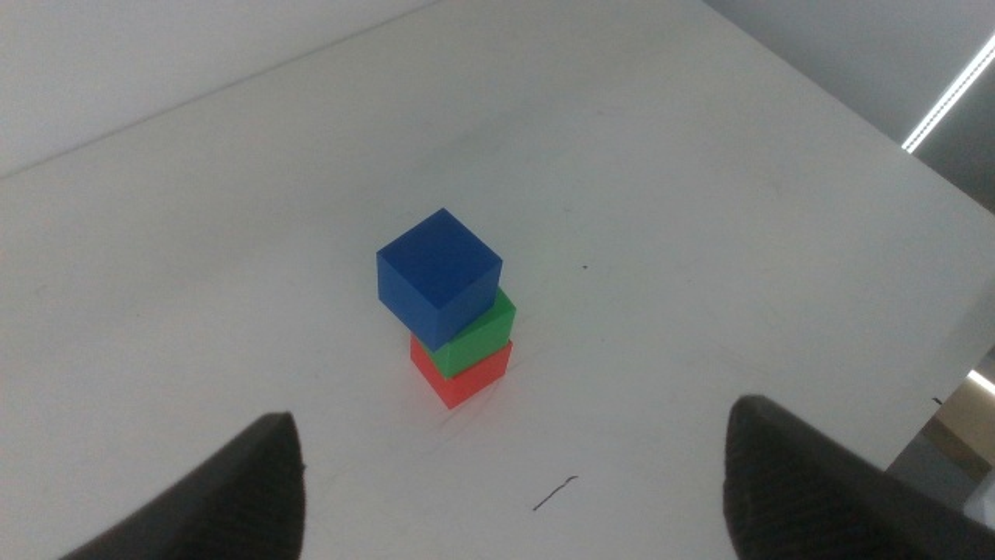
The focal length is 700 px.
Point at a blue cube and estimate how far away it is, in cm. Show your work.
Pixel: (437, 263)
Edge pixels: (397, 316), (476, 237)
Span in the image = sqrt((476 - 397)**2 + (316 - 237)**2) = 112 px
Real span ~ 7.0 cm
Distance from the camera = focal length * real span / span in the image = 700 * 7.0 / 112 = 43.8 cm
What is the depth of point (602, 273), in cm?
60.9
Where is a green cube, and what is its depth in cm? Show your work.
Pixel: (478, 341)
Edge pixels: (434, 361), (516, 308)
Span in the image = sqrt((516 - 434)**2 + (361 - 308)**2) = 98 px
Real span ~ 6.4 cm
Distance from the camera = focal length * real span / span in the image = 700 * 6.4 / 98 = 45.7 cm
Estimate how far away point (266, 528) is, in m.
0.102
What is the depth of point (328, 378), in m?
0.511
